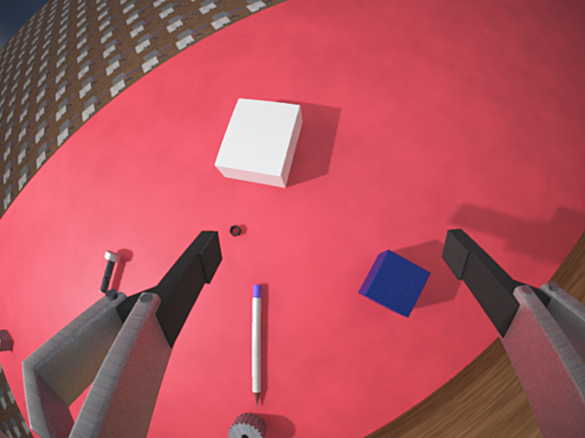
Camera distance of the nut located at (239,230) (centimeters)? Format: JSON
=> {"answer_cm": 25.3}
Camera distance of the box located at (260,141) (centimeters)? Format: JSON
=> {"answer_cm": 24.1}
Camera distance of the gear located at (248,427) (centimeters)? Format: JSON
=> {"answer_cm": 19.7}
